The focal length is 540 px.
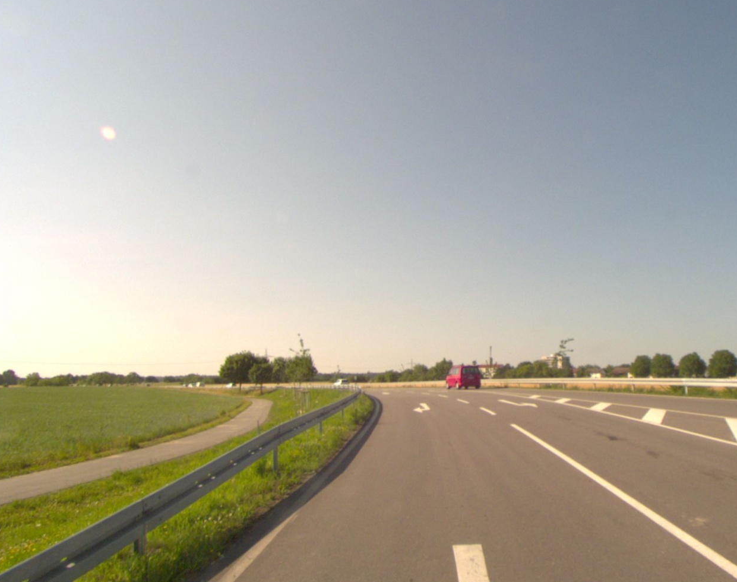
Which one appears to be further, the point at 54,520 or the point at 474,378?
the point at 474,378

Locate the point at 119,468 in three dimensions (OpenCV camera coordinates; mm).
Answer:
(-7704, 5656, 17957)

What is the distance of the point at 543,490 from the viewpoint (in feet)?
21.9

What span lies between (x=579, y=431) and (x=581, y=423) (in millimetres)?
1677

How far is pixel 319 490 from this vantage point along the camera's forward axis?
25.1 feet

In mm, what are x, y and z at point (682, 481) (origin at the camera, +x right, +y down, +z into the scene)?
(4371, 2569, 6614)

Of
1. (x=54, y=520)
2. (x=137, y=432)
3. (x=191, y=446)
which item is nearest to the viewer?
(x=54, y=520)

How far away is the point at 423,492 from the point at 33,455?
62.4 feet

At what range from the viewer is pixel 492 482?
7464 mm

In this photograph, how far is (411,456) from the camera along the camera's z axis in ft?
33.8

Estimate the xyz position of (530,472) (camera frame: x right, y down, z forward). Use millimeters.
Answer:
(2580, 2804, 7906)

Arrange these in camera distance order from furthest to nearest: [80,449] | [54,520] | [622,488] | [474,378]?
[474,378] → [80,449] → [54,520] → [622,488]

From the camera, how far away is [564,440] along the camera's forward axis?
10.9 m

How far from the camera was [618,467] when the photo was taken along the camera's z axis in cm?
782

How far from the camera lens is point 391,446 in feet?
38.1

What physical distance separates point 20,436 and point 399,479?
28.1 m

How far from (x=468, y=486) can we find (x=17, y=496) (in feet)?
36.4

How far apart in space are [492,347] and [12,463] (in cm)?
4799

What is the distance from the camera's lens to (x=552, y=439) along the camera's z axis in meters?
11.3

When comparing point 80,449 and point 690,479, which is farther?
point 80,449

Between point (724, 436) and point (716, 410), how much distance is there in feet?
19.5

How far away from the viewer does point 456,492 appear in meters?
6.94

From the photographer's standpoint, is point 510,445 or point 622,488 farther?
point 510,445
